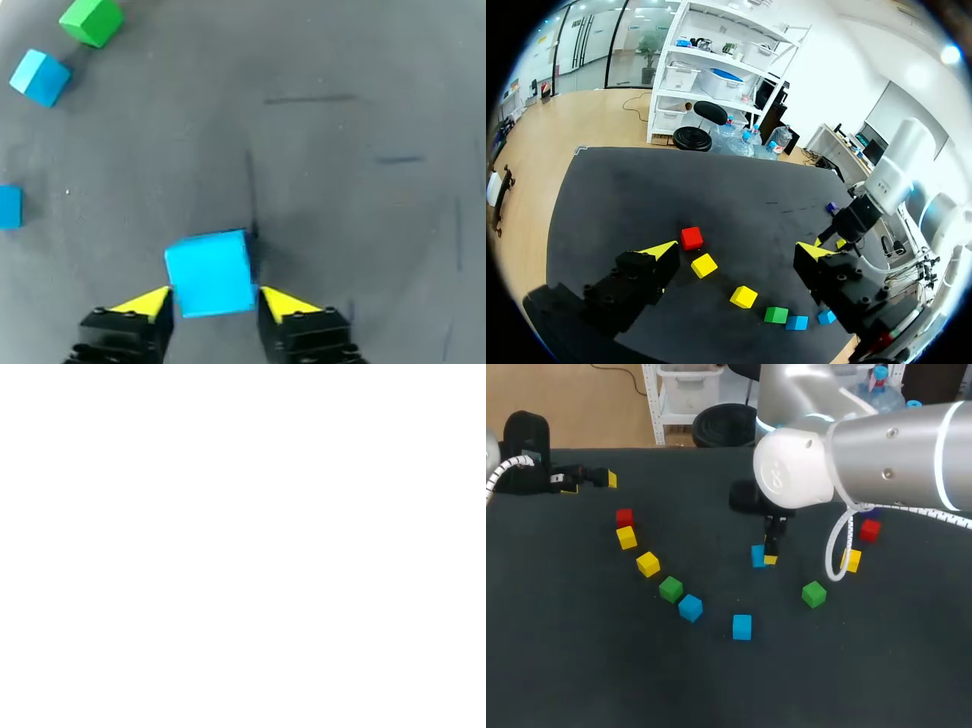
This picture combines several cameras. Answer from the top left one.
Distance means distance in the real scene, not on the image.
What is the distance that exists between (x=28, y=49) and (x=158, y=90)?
0.555 ft

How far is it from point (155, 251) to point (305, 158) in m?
0.089

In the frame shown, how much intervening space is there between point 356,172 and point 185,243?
0.090m

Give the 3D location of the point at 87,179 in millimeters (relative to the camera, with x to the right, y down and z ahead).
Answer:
(-90, -3, 130)

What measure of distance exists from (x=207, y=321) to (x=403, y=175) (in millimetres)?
130

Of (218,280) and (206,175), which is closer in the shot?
(218,280)

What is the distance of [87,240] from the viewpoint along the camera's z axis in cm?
12.5

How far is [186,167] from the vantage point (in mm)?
127

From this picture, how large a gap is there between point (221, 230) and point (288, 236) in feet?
0.106

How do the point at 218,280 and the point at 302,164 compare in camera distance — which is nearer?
the point at 218,280

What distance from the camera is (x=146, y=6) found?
14.3cm

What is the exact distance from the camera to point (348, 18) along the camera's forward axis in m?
0.134

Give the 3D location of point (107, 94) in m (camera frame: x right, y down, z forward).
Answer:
(-0.083, -0.055, 0.136)

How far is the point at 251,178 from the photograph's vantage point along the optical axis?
0.125 m

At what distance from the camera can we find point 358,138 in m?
0.124

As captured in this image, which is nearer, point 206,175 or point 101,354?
point 101,354

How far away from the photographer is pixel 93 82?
13.8 centimetres

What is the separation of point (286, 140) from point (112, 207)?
9.9 cm

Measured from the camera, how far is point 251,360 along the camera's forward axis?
11.3cm

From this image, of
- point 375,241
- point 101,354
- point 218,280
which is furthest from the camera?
point 375,241

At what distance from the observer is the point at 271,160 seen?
125mm

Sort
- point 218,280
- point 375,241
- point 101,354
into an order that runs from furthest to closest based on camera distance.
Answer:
point 375,241, point 218,280, point 101,354

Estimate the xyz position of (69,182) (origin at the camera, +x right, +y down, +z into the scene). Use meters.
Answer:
(-0.105, -0.002, 0.130)
